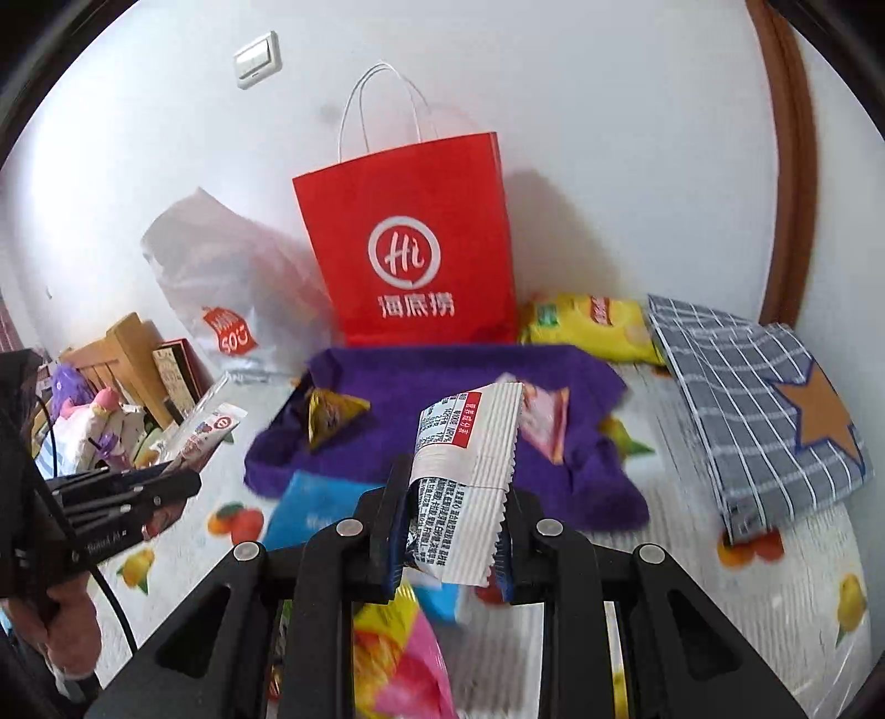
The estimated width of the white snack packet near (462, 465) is 2.8 cm.
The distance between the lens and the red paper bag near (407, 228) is 33.3 cm.
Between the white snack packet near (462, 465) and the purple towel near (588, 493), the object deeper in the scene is the purple towel.
